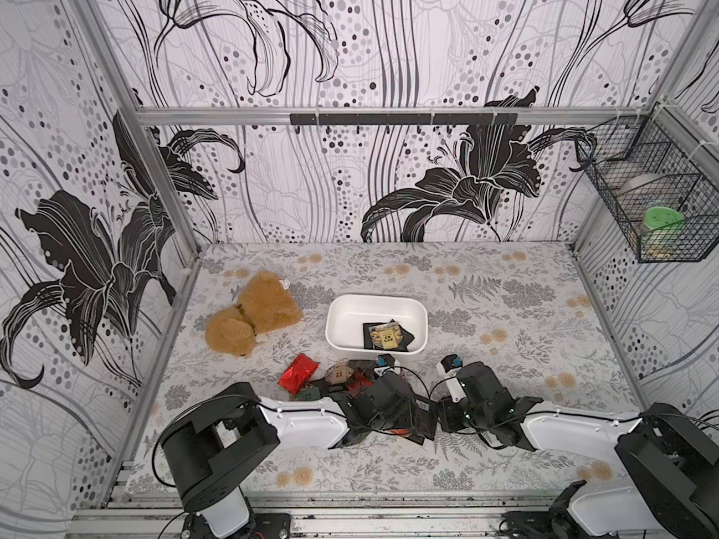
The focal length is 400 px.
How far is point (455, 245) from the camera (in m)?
1.250
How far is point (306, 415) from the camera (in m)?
0.562
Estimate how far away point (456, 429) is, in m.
0.806
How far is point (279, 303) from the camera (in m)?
0.975
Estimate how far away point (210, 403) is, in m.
0.491
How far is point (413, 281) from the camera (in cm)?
115.7
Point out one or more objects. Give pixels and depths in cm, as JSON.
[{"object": "brown teddy bear", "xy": [267, 303], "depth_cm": 97.1}]
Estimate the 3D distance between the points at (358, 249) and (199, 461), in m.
0.854
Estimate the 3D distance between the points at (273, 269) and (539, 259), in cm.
78.9
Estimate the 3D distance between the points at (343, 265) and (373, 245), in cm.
12.6
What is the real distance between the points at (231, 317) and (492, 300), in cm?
68.1
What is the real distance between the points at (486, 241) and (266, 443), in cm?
99.3
